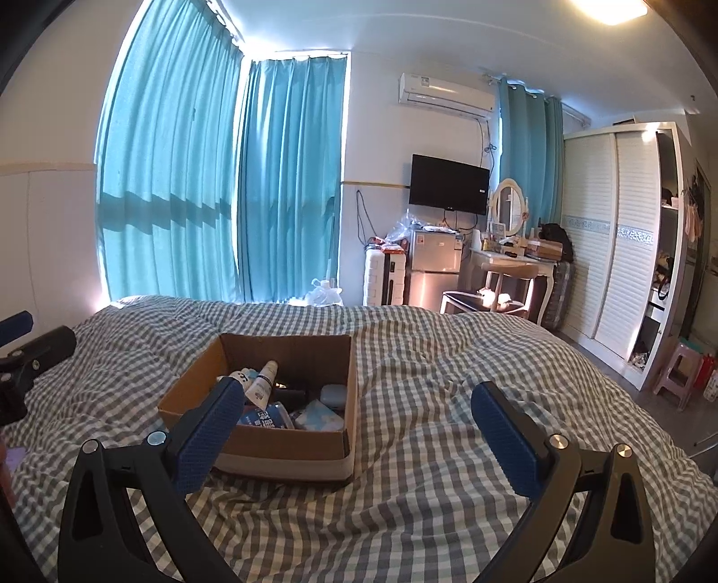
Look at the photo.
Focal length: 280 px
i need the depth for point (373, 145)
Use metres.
2.09
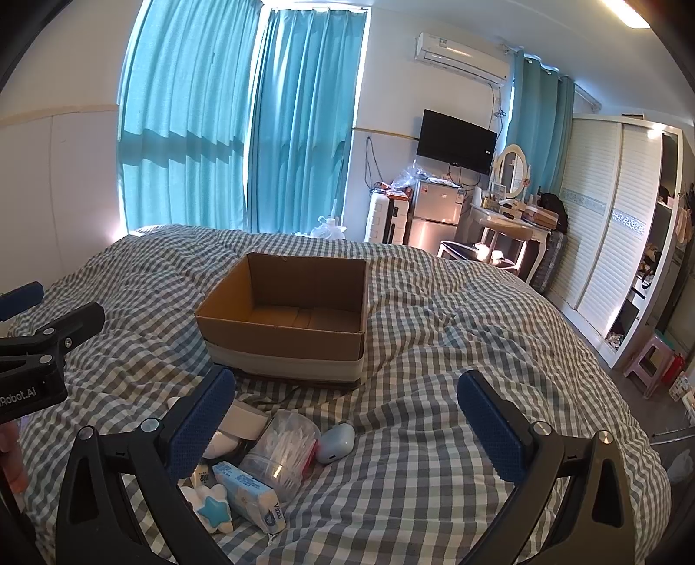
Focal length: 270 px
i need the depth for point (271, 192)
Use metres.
2.33
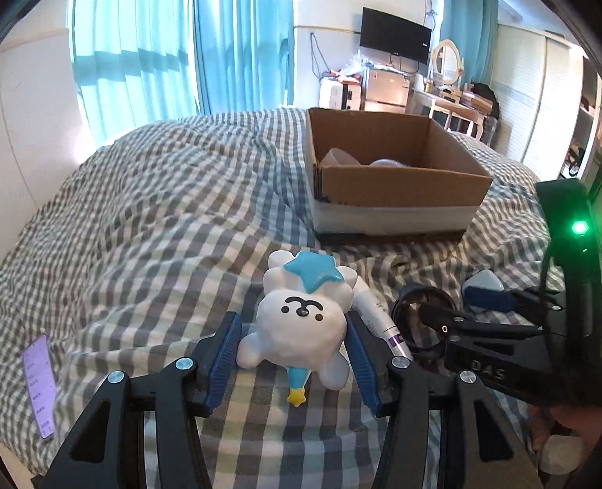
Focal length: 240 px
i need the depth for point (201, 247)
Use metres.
0.17
